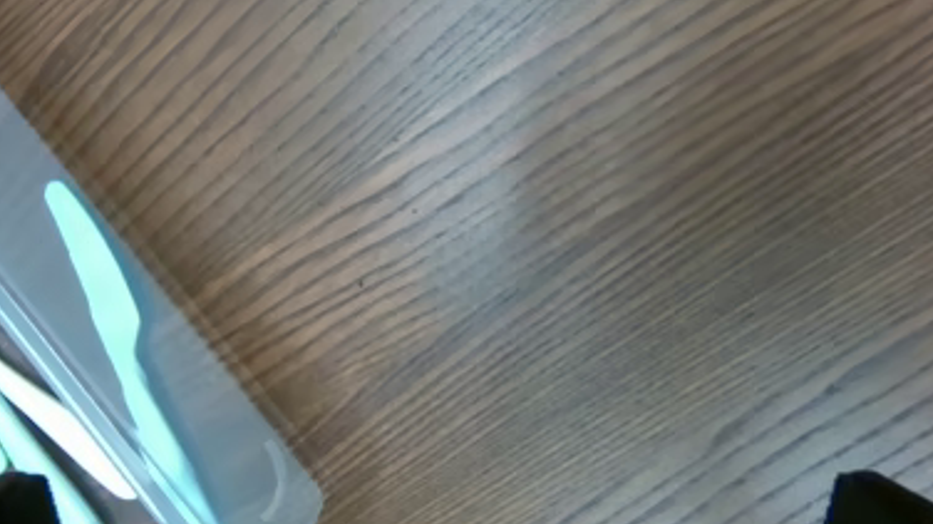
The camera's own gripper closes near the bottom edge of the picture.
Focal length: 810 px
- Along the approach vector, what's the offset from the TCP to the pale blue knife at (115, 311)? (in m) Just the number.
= 0.222
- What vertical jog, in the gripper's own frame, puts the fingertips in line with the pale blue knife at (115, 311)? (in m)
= 0.110 down
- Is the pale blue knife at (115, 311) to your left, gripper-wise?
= yes
